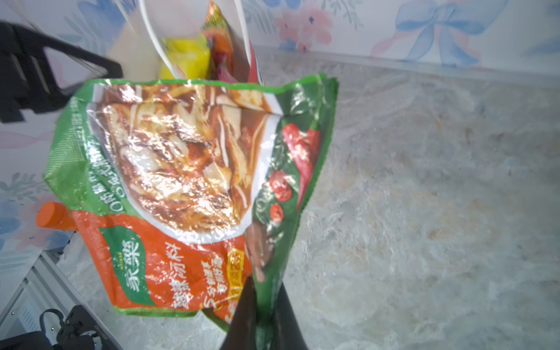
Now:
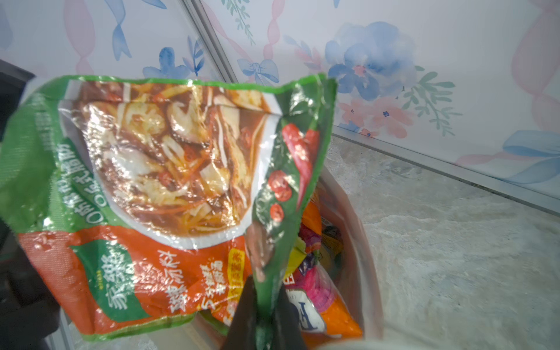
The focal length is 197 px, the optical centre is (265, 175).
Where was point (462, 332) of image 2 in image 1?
[370, 166]
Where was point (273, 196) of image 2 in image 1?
moved
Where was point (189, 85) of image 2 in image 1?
moved
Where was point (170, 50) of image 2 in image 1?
out of view
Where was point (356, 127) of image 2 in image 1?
[293, 43]
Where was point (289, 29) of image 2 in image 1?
out of view
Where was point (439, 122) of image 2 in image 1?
[350, 15]
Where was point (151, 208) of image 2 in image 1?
moved
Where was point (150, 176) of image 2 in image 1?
moved
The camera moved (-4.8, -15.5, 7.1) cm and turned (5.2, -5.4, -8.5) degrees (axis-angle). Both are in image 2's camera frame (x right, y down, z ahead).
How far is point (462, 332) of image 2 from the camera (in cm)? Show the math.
Match in image 1: (370, 166)
Lens distortion: small, but non-square pixels can throw off triangulation
Depth ≈ 27.2 cm
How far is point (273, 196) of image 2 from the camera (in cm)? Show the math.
Match in image 1: it moved, so can't triangulate
Depth ≈ 7.0 cm
